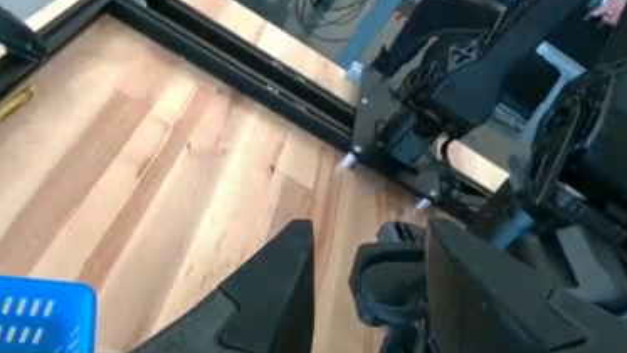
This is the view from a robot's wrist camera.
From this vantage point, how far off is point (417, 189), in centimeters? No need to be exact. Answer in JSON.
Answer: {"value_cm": 65}
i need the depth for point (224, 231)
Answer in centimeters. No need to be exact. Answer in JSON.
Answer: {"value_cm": 47}
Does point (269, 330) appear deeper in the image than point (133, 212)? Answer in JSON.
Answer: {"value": false}
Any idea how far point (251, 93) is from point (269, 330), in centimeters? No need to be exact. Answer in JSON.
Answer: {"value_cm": 57}
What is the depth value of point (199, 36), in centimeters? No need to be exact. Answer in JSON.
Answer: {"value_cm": 63}
